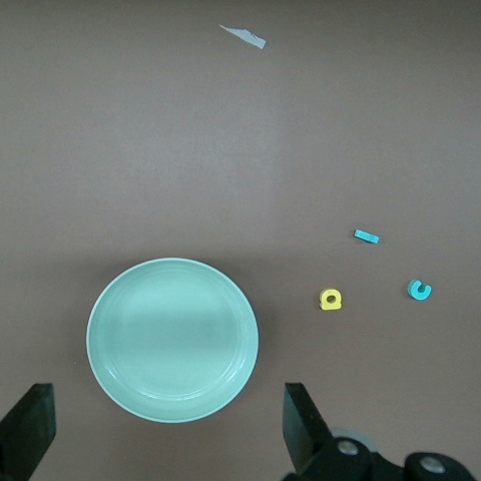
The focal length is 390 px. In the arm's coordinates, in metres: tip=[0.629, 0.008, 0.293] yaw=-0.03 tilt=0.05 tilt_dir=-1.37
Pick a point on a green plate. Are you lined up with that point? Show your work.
Green plate: at (172, 331)
Spot straight below the gripper: (182, 265)
Gap right in the image ≈ -0.014 m
Gap up in the image ≈ -0.081 m
Image right, in the arm's axes = (cos(yaw), sin(yaw)) = (cos(-0.03), sin(-0.03)) = (1.000, -0.030)
Image up, in the arm's axes = (-sin(yaw), cos(yaw)) = (0.030, 1.000)
Move = gap right * image right + gap up * image up = -0.014 * (1.000, -0.030) + (-0.081) * (0.030, 1.000) = (-0.016, -0.081) m
Target = tip + move = (0.629, 0.008) + (-0.016, -0.081) = (0.613, -0.073) m
Distance to move = sqrt((-0.016)^2 + (-0.081)^2) = 0.083 m
Lined up (within 0.02 m)? 0.083 >= 0.02, so no
